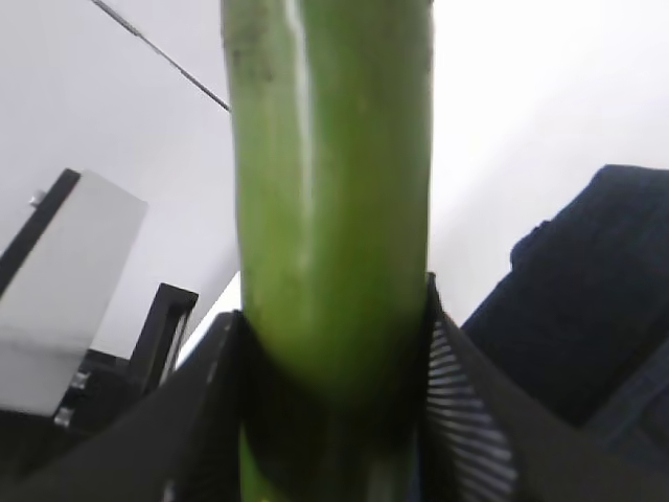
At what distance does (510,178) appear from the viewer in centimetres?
45.5

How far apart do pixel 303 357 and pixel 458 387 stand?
0.097ft

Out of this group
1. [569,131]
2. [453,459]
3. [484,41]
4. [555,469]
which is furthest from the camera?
[484,41]

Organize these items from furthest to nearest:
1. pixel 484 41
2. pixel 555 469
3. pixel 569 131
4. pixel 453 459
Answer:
pixel 484 41 → pixel 569 131 → pixel 453 459 → pixel 555 469

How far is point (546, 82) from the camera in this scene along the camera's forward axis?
483mm

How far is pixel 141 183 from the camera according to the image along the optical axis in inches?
25.34

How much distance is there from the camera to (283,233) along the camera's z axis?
0.09 meters

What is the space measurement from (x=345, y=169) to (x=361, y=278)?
21mm

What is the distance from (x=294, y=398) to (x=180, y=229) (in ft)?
2.06

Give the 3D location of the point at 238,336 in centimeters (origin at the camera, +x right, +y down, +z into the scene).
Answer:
(-2.1, 2.2, 10.8)

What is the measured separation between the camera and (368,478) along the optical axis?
0.356 ft

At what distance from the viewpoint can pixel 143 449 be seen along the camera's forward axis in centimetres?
6.9

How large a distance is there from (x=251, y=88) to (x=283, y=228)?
2.5 centimetres

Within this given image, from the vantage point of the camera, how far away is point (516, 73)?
514mm

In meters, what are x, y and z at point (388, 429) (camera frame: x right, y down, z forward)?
(0.011, 0.041, 0.107)

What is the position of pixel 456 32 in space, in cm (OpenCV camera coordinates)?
(14.3, -23.8, 61.8)

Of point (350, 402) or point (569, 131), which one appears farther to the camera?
point (569, 131)

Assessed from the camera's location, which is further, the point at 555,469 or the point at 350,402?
the point at 350,402

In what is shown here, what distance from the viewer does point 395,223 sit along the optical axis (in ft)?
0.31

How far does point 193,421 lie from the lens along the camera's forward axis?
75 mm

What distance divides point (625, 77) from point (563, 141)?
6.9 cm

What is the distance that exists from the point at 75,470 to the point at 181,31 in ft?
1.92

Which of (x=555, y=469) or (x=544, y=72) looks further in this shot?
(x=544, y=72)
